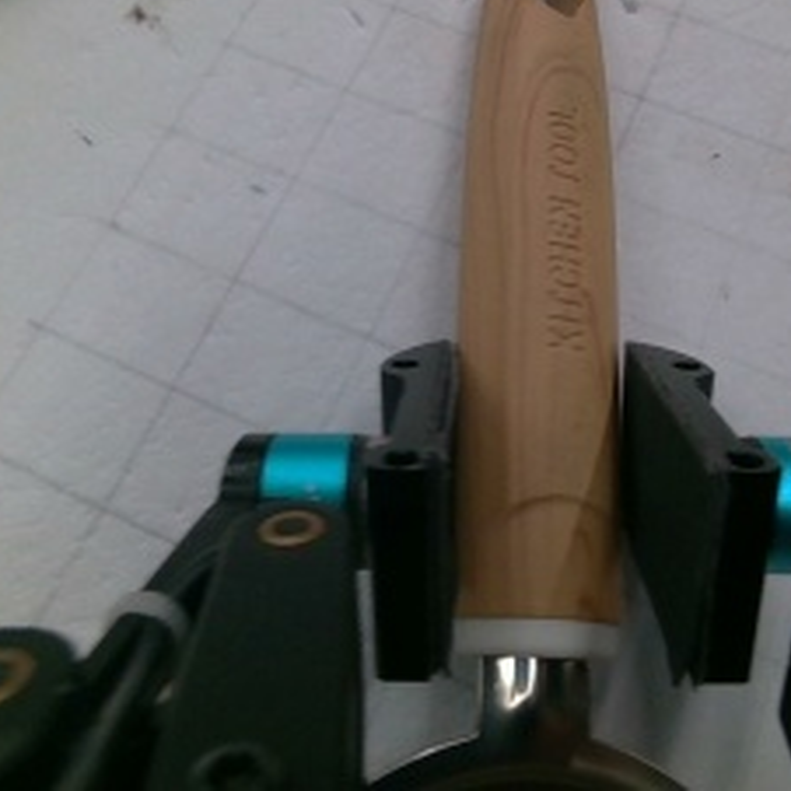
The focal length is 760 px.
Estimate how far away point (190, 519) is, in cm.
11.0
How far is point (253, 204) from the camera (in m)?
0.125
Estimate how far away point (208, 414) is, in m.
0.115
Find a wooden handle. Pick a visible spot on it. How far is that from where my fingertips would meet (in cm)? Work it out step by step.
Where the fingertips would meet: pixel (530, 420), depth ~ 11.4 cm
Wooden handle: pixel (540, 341), depth ~ 8.7 cm
Forward = object depth - fingertip depth = 8.7 - 11.4 = -2.7 cm
Right of the fingertips ~ -0.1 cm
Down from the fingertips ~ -1.1 cm
Total distance = sqrt(forward**2 + right**2 + down**2) = sqrt((-2.7)**2 + (-0.1)**2 + (-1.1)**2) = 2.9 cm
